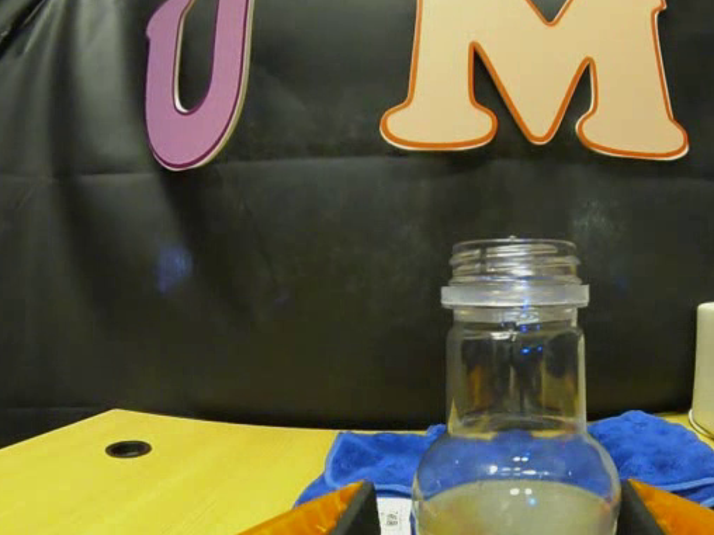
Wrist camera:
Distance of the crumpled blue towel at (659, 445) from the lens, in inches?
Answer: 10 inches
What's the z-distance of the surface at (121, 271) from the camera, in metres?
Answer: 0.51 metres
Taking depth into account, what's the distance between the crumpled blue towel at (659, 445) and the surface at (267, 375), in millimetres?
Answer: 395 millimetres
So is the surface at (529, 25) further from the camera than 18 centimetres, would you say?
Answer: yep
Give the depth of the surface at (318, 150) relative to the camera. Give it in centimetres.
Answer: 46 centimetres
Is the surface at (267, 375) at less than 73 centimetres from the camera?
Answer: yep
